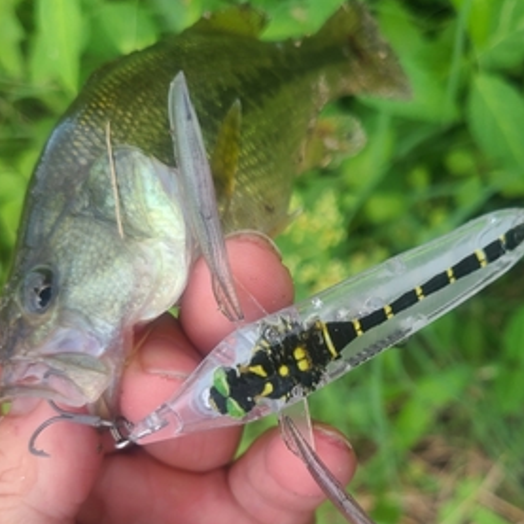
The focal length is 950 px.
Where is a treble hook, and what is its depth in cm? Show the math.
Pixel: (86, 420)
Endpoints: (34, 430), (129, 426)
Span in the image = √((129 - 34)² + (430 - 426)²) = 95 px
Physical span ≈ 1.8 cm
Depth = focal length · physical span / span in the image = 950 · 1.8 / 95 = 18.0 cm
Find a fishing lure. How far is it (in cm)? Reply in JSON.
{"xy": [318, 326], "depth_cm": 17.5}
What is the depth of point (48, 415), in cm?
16.6
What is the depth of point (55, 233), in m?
0.173
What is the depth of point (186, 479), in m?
0.213
